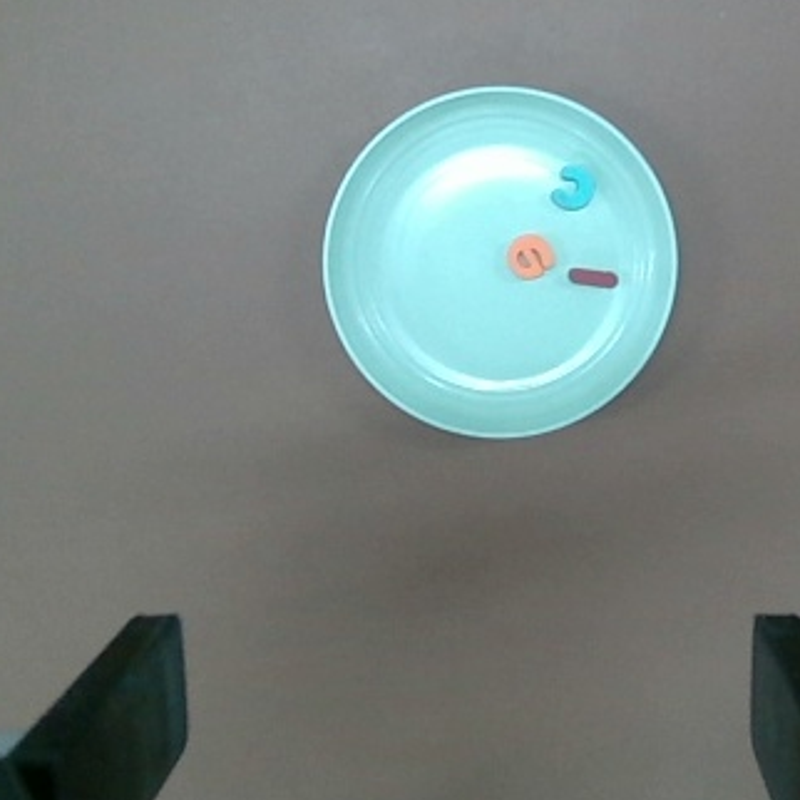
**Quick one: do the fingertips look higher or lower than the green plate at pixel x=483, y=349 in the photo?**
Lower

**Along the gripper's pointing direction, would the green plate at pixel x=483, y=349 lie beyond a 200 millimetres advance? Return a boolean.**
True

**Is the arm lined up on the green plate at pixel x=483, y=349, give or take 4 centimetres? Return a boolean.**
True

